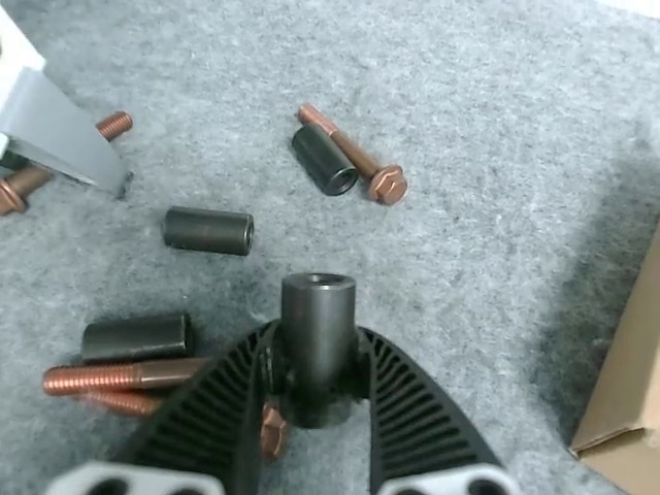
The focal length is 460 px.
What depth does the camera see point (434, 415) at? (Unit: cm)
9 centimetres
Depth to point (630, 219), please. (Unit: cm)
23 centimetres
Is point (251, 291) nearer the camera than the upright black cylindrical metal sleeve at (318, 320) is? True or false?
False
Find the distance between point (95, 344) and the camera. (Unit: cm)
15 centimetres
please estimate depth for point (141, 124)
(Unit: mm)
231 millimetres
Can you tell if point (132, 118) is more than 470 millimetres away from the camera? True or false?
False
